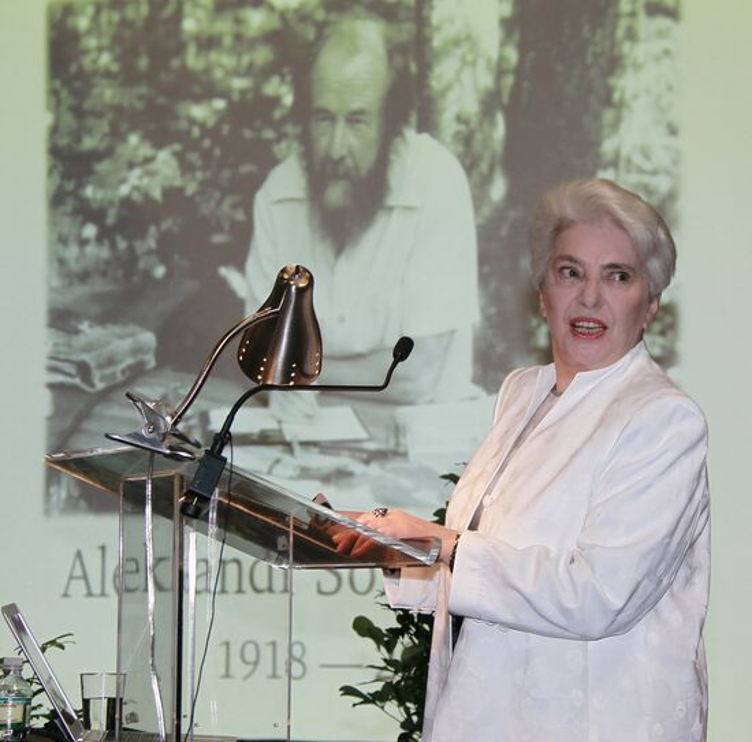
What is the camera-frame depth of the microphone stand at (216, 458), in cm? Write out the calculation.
Edges: (181, 497), (412, 339)
True size parallel to the image plane ~ 38.8 cm
Size in the image = sqrt((412 - 181)**2 + (497 - 339)**2) = 280 px
Focal length ~ 2600 px
Distance from the camera = focal length * true size / size in the image = 2600 * 38.8 / 280 = 360.3 cm
